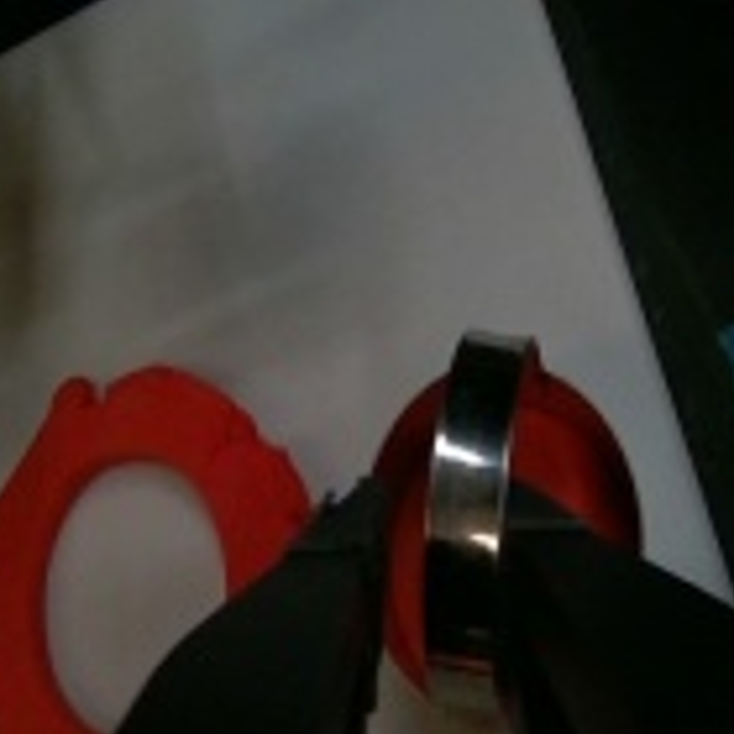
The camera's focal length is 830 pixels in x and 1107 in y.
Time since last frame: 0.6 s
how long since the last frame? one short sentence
It has been 0.6 s since the last frame.
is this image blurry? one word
Yes
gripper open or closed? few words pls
Mostly closed, around an object
Need depth of pixel (x=532, y=91) from the camera. Use centimeters. Roughly is fine.
Looks like 21 cm.
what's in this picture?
A dark gripper has a shiny metal ring between its fingers over a white surface, with a flat red dough-like piece with a round hole on the left and a round red piece behind the ring.
Is the round metal cutter at pixel (x=474, y=511) more in the foreground than pixel (x=511, y=44)?
Yes.
